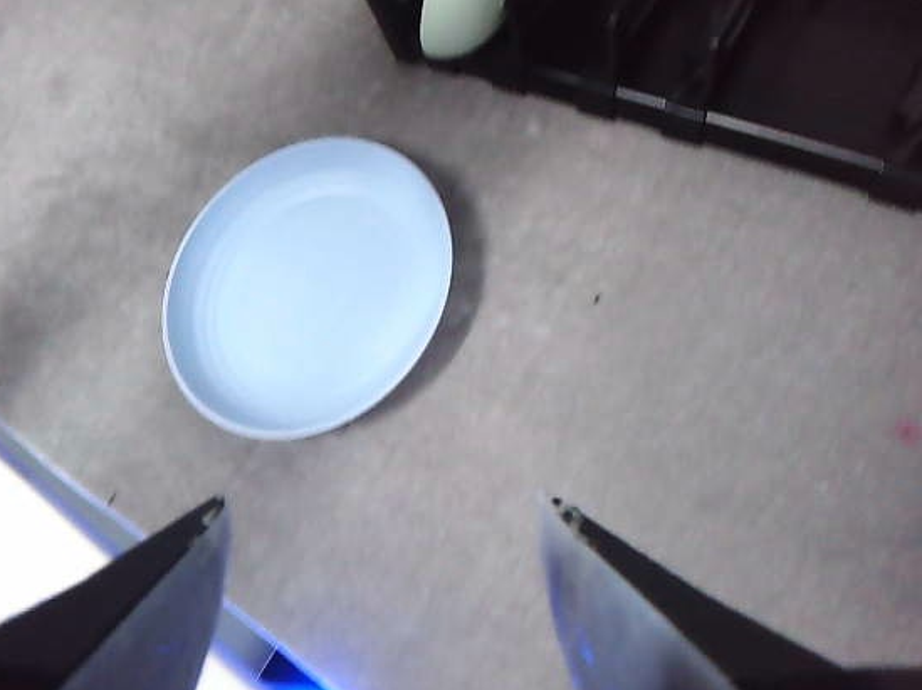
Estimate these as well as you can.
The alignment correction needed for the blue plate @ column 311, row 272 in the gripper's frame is 6 centimetres left and 5 centimetres down.
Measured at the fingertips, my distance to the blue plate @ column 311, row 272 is 38 centimetres.
